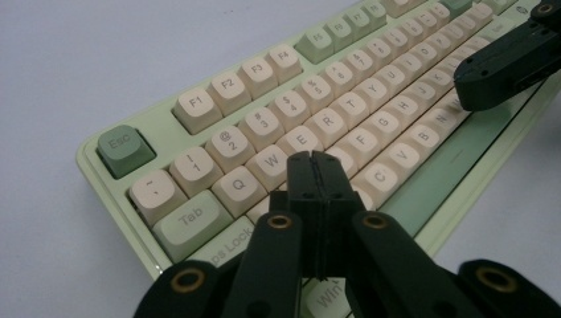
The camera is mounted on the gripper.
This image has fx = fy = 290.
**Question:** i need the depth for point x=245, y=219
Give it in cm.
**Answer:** 11.8 cm, roughly.

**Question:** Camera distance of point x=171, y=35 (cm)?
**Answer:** About 22.5 cm from the camera.

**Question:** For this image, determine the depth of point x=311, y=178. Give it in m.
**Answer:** 0.083 m or so.

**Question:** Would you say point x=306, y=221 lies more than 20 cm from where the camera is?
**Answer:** no

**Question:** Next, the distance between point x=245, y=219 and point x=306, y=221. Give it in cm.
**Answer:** Looks like 4.8 cm.

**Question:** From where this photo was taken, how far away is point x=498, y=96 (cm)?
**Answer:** Estimated at 13.6 cm.

